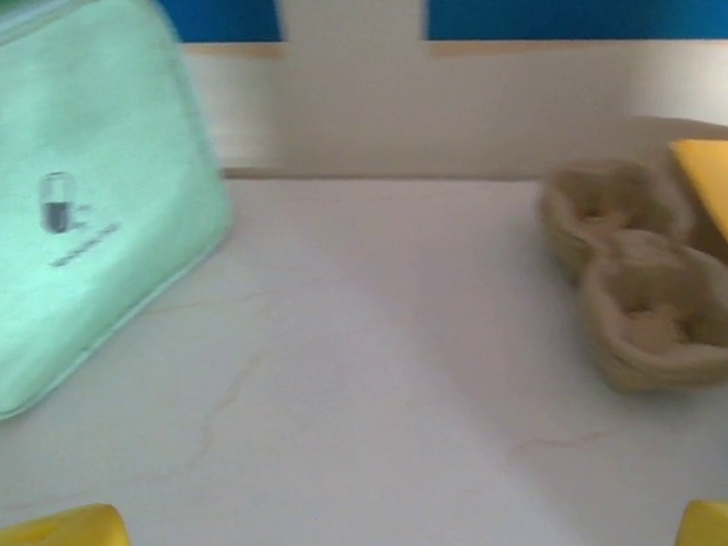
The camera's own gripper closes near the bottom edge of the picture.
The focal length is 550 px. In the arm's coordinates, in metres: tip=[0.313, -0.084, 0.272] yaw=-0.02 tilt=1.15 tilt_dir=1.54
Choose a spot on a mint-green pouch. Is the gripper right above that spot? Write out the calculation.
Mint-green pouch: pixel (62, 216)
Where the gripper would land: below the image
Error right in the image ≈ -0.218 m
Error up in the image ≈ 0.256 m
Image right, in the arm's axes = (cos(yaw), sin(yaw)) = (cos(-0.02), sin(-0.02)) = (1.000, -0.020)
Image up, in the arm's axes = (-sin(yaw), cos(yaw)) = (0.020, 1.000)
Move = error right * image right + error up * image up = -0.218 * (1.000, -0.020) + 0.256 * (0.020, 1.000) = (-0.213, 0.260) m
Target = tip + move = (0.313, -0.084) + (-0.213, 0.260) = (0.100, 0.176) m
Distance to move = sqrt((-0.213)^2 + 0.260^2) = 0.336 m
Lined up (within 0.02 m)? 0.336 >= 0.02, so no
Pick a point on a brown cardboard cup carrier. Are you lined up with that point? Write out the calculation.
Brown cardboard cup carrier: pixel (650, 279)
Where the gripper would land: below the image
Error right in the image ≈ 0.189 m
Error up in the image ≈ 0.252 m
Image right, in the arm's axes = (cos(yaw), sin(yaw)) = (cos(-0.02), sin(-0.02)) = (1.000, -0.020)
Image up, in the arm's axes = (-sin(yaw), cos(yaw)) = (0.020, 1.000)
Move = error right * image right + error up * image up = 0.189 * (1.000, -0.020) + 0.252 * (0.020, 1.000) = (0.194, 0.248) m
Target = tip + move = (0.313, -0.084) + (0.194, 0.248) = (0.507, 0.164) m
Distance to move = sqrt(0.194^2 + 0.248^2) = 0.315 m
Lined up (within 0.02 m)? 0.315 >= 0.02, so no
